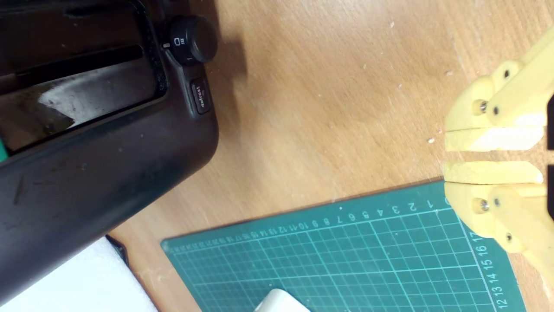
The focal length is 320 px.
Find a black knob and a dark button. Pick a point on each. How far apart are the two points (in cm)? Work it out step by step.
Black knob: at (193, 36), depth ≈ 24.5 cm
Dark button: at (199, 85), depth ≈ 28.1 cm
Gap across the image ≈ 2.8 cm
Depth gap = 28.1 - 24.5 = 3.6 cm
Distance = √(gap across the image² + depth gap²) = √(2.8² + 3.6²) = 4.6 cm
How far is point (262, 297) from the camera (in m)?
0.448
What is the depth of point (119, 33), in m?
0.220
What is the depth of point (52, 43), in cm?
18.5
